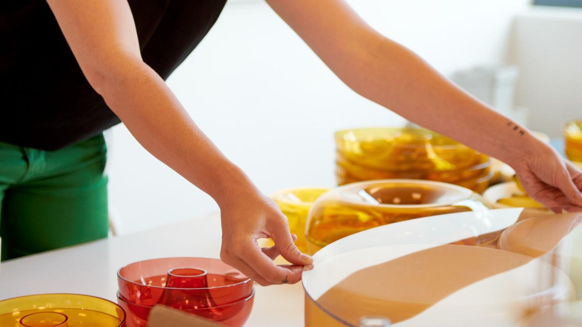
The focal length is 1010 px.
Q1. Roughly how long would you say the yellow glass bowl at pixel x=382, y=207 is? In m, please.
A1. Approx. 0.26 m.

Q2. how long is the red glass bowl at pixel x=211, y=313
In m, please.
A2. Approx. 0.15 m.

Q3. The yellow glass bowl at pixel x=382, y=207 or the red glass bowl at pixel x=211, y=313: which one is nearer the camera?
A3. The red glass bowl.

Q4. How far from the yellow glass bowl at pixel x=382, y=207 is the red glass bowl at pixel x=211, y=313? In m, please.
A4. Approx. 0.36 m.

